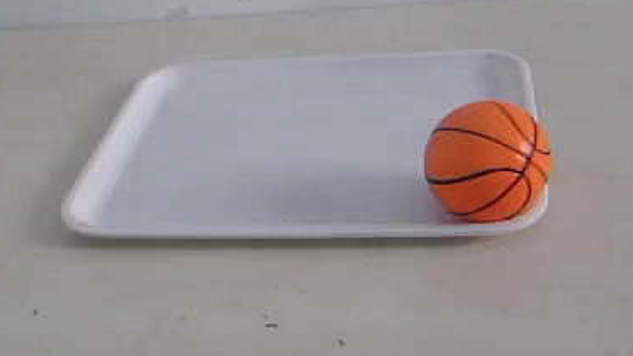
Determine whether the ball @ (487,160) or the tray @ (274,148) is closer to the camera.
I'd say the ball.
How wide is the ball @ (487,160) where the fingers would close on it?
It measures about 5.8 cm.
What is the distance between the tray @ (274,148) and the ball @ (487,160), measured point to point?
About 15.9 cm.
